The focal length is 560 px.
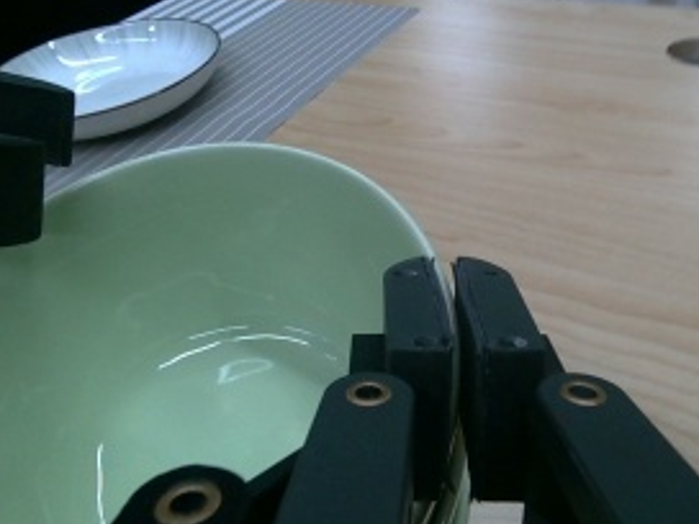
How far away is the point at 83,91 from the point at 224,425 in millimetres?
411

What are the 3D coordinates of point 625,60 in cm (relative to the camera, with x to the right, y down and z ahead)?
(20.3, -14.8, 39.4)

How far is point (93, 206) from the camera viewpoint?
0.133 meters

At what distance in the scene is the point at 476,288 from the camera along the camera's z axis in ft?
0.299

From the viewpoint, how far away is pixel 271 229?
141 mm

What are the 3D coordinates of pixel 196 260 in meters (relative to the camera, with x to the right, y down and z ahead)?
(-0.040, 0.000, 0.152)

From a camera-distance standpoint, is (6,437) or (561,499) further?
(6,437)

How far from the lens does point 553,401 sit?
66 mm

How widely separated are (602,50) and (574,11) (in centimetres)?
8.2

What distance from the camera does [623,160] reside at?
30.8 cm

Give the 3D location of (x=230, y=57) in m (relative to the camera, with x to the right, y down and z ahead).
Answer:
(-0.102, -0.177, 0.495)

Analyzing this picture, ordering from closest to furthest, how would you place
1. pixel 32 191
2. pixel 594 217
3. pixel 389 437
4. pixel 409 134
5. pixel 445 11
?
pixel 389 437, pixel 32 191, pixel 594 217, pixel 409 134, pixel 445 11

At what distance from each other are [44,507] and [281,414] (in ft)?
0.190

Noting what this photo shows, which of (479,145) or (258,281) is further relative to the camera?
(479,145)

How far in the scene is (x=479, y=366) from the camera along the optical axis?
75 millimetres

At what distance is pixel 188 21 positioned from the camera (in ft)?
1.597

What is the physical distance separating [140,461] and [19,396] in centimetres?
3.5

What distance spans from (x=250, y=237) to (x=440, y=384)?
8.3 cm

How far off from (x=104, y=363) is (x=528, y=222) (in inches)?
8.17

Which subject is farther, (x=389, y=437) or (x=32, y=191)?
(x=32, y=191)

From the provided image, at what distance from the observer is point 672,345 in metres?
0.214

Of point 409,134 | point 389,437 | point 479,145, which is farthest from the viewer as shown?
point 409,134

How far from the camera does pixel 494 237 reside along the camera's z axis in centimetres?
27.7
